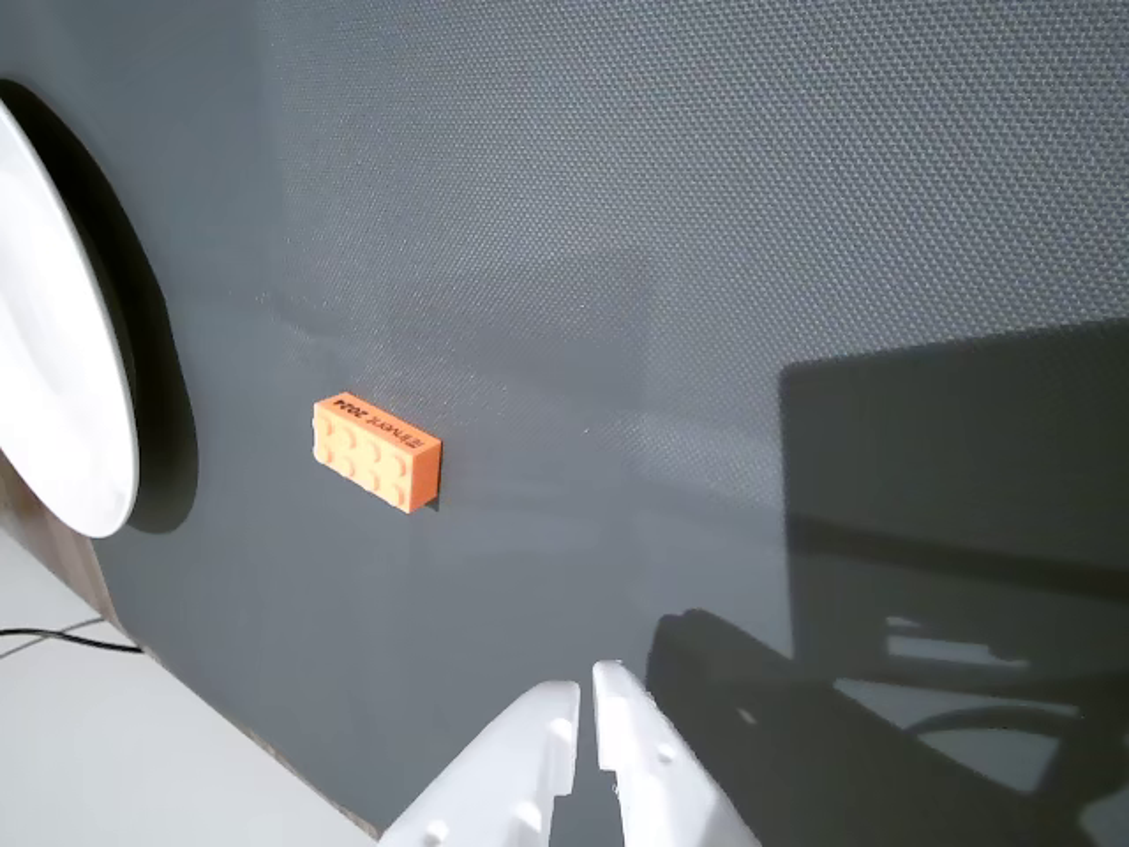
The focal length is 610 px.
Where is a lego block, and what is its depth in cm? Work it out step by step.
Location: (376, 447)
Edges: (313, 419), (438, 484)
Span in pixels = √((438 - 313)² + (484 - 419)²) = 141 px
Actual span ≈ 3.9 cm
Distance = focal length × actual span / span in pixels = 610 × 3.9 / 141 = 16.9 cm
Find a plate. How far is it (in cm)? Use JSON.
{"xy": [62, 353], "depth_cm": 25.9}
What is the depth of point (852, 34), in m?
0.081
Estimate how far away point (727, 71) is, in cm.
9.2
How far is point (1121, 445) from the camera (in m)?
0.079
